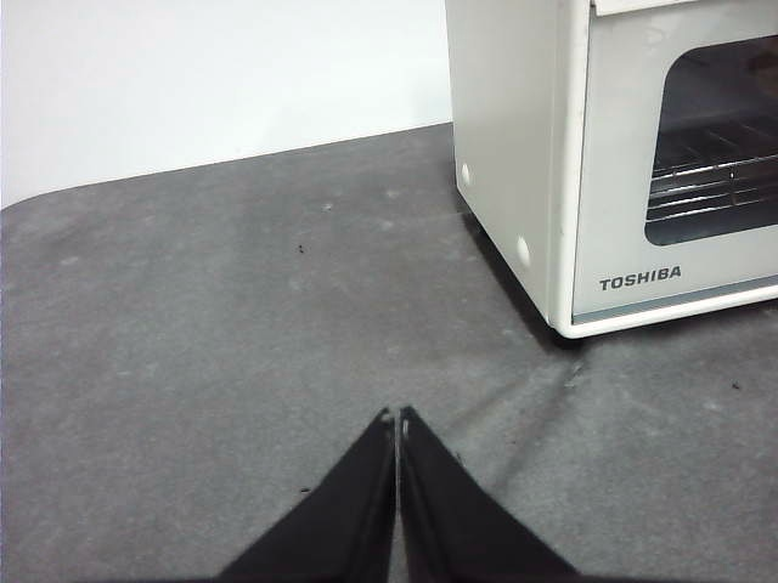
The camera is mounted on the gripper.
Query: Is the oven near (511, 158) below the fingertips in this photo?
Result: No.
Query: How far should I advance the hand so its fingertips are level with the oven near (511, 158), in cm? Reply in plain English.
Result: The axial distance from the jaws to the oven near (511, 158) is 19.8 cm.
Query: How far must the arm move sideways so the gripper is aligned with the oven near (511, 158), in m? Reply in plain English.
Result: The lateral offset of the oven near (511, 158) from the gripper fingertips is 0.059 m to the right.
